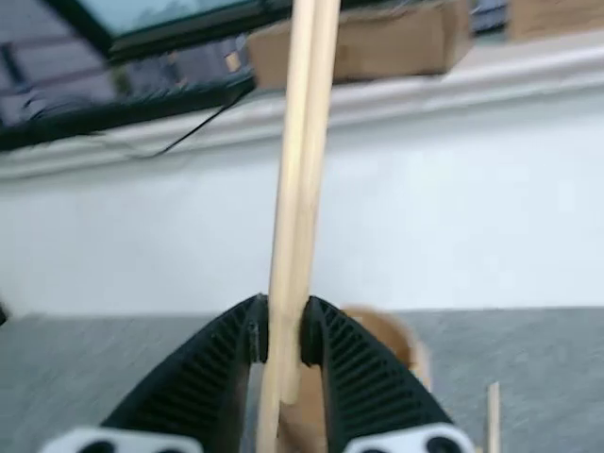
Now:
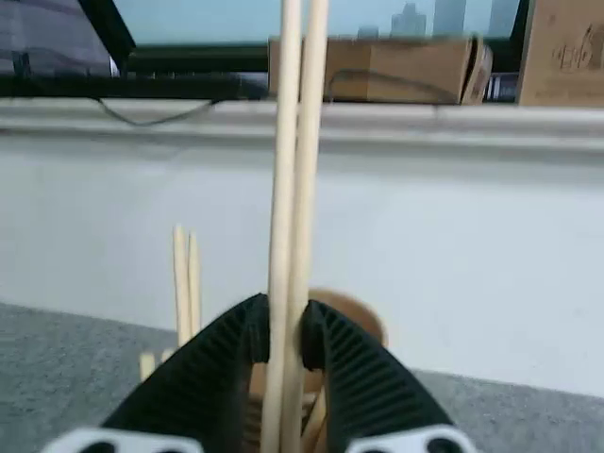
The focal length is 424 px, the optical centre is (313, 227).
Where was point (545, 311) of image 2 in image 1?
[565, 239]
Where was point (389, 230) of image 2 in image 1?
[402, 194]
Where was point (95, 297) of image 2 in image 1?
[154, 300]
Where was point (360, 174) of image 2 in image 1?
[365, 148]
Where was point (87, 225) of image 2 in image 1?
[129, 241]
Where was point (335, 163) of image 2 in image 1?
[338, 143]
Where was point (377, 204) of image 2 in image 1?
[386, 173]
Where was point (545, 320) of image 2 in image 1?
[565, 247]
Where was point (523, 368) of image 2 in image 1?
[551, 292]
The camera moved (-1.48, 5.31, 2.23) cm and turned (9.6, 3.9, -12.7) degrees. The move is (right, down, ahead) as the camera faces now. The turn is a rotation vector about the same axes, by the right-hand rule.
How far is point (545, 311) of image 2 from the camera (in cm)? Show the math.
Same point in image 1: (565, 239)
Lens distortion: small
Without the rotation = (565, 239) rotated by (-9.6, -3.9, 12.7) degrees = (518, 361)
Shift in y = 361 - 311 = 50 px
Pixels from centre = 361 - 227 = 134 px
Depth = (focal length · move down - pixels from centre · move ahead) / shift = (424 · 5.31 - 134 · 2.23) / 50 = (2251.44 - 298.82) / 50 = 1952.62 / 50 = 39.1 cm
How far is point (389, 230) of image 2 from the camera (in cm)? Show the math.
Same point in image 1: (402, 194)
Lens distortion: small
Without the rotation = (402, 194) rotated by (-9.6, -3.9, 12.7) degrees = (370, 282)
Shift in y = 282 - 230 = 52 px
Pixels from centre = 282 - 227 = 55 px
Depth = (focal length · move down - pixels from centre · move ahead) / shift = (424 · 5.31 - 55 · 2.23) / 52 = (2251.44 - 122.65) / 52 = 2128.79 / 52 = 40.9 cm
